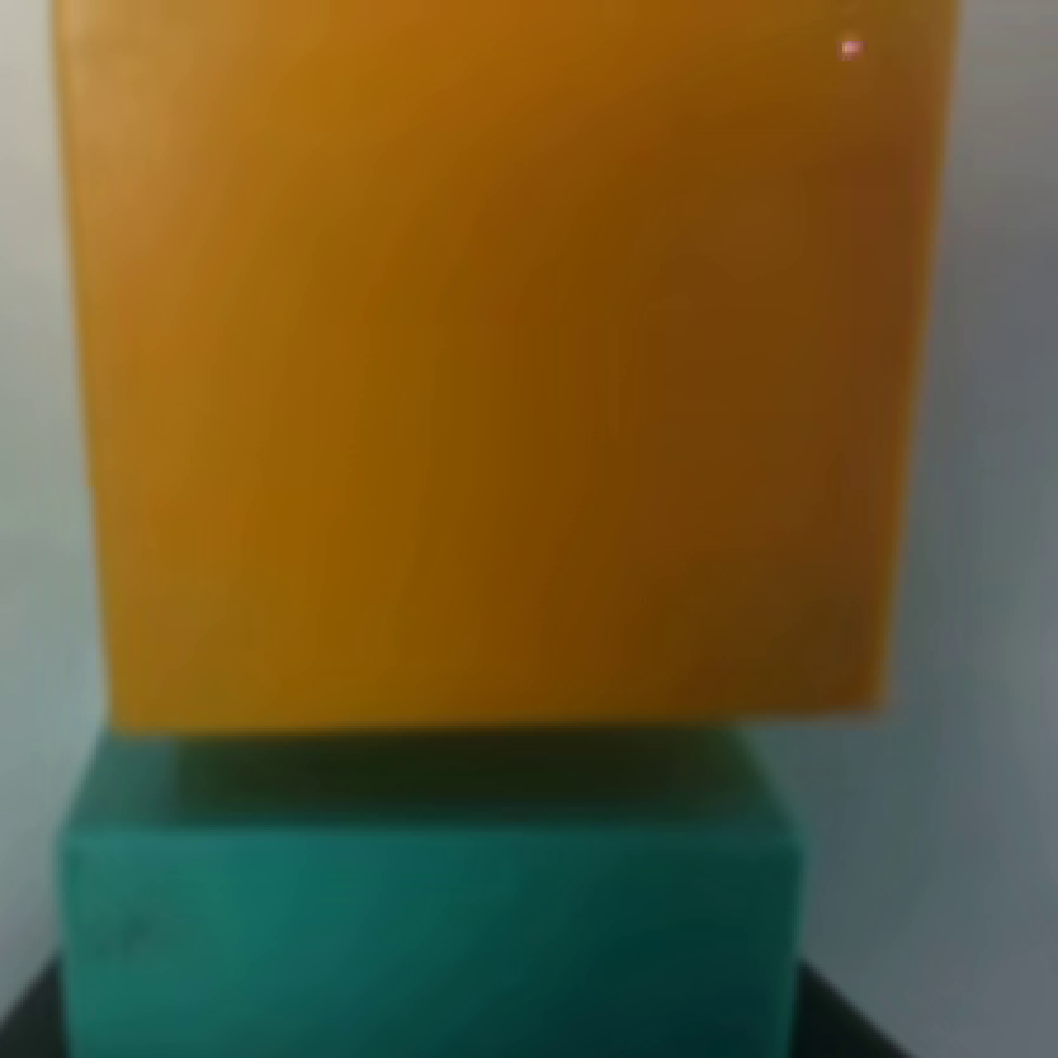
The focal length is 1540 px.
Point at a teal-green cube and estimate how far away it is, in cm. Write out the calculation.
Position in the image: (417, 975)
Endpoints: (67, 974), (792, 974)
Size in the image = 792 - 67 = 725 px
Actual size ≈ 4.2 cm
Depth = focal length * actual size / size in the image = 1540 * 4.2 / 725 = 8.9 cm
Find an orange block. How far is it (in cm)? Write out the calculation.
Position in the image: (506, 315)
Endpoints: (84, 365), (917, 365)
Size in the image = 917 - 84 = 833 px
Actual size ≈ 4.1 cm
Depth = focal length * actual size / size in the image = 1540 * 4.1 / 833 = 7.6 cm
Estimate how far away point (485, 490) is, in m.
0.078
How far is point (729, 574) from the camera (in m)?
0.079
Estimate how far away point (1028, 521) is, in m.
0.112
